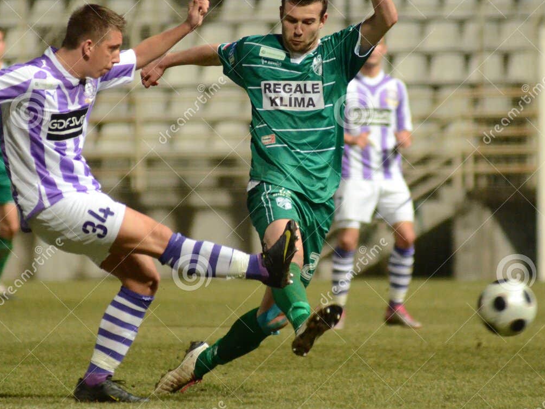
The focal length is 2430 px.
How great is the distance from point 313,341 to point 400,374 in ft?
9.37

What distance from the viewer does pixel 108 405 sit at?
886 cm

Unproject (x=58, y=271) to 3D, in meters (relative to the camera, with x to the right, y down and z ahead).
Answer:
(-2.39, 0.75, 27.14)

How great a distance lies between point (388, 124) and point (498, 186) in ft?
32.6

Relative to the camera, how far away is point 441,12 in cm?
3109

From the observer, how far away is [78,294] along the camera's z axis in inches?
840

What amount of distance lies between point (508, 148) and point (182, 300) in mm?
7578

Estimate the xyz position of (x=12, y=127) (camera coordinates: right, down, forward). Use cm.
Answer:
(-95, -28, 883)

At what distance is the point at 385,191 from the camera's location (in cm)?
1664

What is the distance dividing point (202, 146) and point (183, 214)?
257cm

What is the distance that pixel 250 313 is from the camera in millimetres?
9258

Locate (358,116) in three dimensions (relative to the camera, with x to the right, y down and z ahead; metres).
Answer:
(0.60, -0.61, 16.97)

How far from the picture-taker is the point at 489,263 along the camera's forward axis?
26062 mm

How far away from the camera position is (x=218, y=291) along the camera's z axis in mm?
22766

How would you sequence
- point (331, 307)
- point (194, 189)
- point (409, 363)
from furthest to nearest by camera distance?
point (194, 189) → point (409, 363) → point (331, 307)

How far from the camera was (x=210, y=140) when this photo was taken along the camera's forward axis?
29.5 m

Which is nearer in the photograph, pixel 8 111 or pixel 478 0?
pixel 8 111

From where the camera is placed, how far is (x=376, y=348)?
43.1 ft

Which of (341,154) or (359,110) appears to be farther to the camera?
(359,110)

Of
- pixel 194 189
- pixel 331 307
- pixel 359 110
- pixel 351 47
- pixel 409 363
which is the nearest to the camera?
pixel 331 307

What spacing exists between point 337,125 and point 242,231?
16.8 meters

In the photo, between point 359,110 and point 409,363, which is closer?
point 409,363

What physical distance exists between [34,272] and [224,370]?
15788 mm
